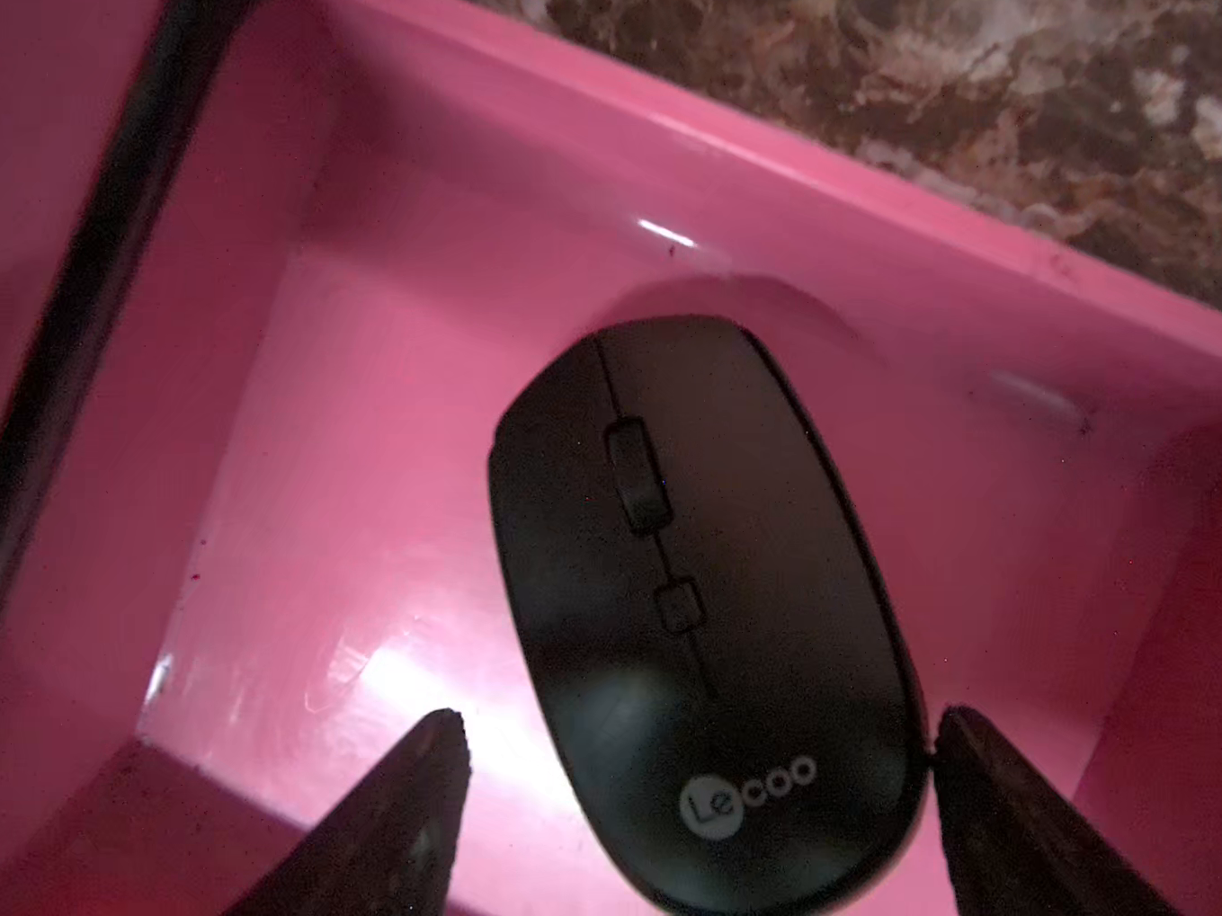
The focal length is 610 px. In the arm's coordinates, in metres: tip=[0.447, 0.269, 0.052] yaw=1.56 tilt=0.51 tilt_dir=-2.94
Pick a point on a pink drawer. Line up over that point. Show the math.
Pink drawer: pixel (868, 213)
Where the gripper would land: (698, 737)
Gap right in the image ≈ 0.024 m
Gap up in the image ≈ 0.073 m
Image right, in the arm's axes = (cos(yaw), sin(yaw)) = (cos(1.56), sin(1.56)) = (0.011, 1.000)
Image up, in the arm's axes = (-sin(yaw), cos(yaw)) = (-1.000, 0.011)
Move = gap right × image right + gap up × image up = 0.024 × (0.011, 1.000) + 0.073 × (-1.000, 0.011) = (-0.073, 0.025) m
Goal = tip + move = (0.447, 0.269) + (-0.073, 0.025) = (0.374, 0.294) m
Distance to move = √((-0.073)² + 0.025²) = 0.077 m
Lined up already (within 0.02 m)? 0.077 ≥ 0.02, so no
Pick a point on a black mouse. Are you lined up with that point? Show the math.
Black mouse: pixel (679, 548)
Where the gripper would land: (698, 737)
Gap right in the image ≈ -0.003 m
Gap up in the image ≈ 0.028 m
Image right, in the arm's axes = (cos(yaw), sin(yaw)) = (cos(1.56), sin(1.56)) = (0.011, 1.000)
Image up, in the arm's axes = (-sin(yaw), cos(yaw)) = (-1.000, 0.011)
Move = gap right × image right + gap up × image up = -0.003 × (0.011, 1.000) + 0.028 × (-1.000, 0.011) = (-0.028, -0.003) m
Goal = tip + move = (0.447, 0.269) + (-0.028, -0.003) = (0.419, 0.266) m
Distance to move = √((-0.028)² + (-0.003)²) = 0.028 m
Lined up (within 0.02 m)? 0.028 ≥ 0.02, so no
